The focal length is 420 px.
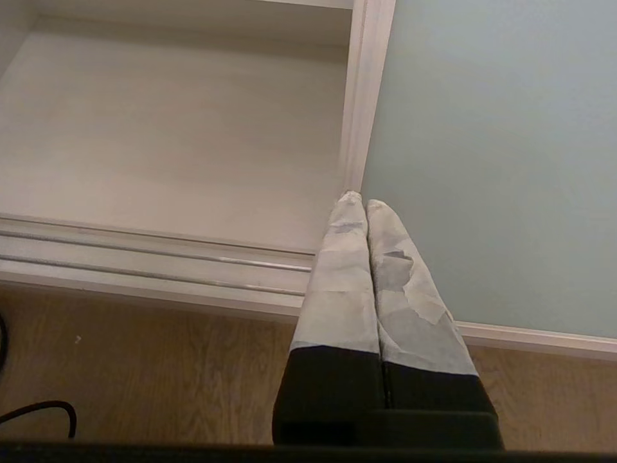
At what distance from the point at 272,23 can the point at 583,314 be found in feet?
2.56

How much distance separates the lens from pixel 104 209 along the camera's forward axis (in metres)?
0.73

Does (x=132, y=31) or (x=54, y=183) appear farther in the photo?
(x=132, y=31)

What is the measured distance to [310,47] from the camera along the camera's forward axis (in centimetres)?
89.3

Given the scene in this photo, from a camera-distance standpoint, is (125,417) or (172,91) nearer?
(125,417)

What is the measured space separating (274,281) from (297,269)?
0.04 meters

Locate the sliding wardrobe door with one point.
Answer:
(554, 161)

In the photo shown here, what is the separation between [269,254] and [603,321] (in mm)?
508

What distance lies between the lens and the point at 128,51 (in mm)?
882

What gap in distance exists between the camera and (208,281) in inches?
26.78

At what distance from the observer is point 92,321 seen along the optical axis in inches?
28.35

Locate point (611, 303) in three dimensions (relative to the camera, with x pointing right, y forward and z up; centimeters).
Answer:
(37.7, 49.4, -8.9)

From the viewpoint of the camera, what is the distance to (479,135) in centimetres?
25.9

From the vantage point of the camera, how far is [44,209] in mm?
726

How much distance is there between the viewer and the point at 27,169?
2.486 ft

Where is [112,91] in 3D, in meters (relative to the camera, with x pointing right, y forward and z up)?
(-0.390, 0.836, 0.278)

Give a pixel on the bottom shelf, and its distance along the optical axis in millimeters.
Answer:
[155, 155], 772 millimeters

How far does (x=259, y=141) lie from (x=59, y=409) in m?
0.56

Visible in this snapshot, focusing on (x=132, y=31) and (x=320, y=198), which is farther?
(x=132, y=31)
